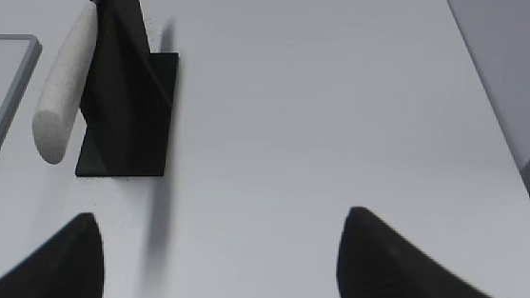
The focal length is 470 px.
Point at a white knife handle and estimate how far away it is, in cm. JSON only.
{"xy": [61, 95], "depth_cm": 26.9}
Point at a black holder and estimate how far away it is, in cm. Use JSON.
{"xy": [128, 90], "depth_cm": 40.8}
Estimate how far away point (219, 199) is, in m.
0.392
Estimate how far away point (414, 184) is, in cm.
39.3
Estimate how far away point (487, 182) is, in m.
0.391
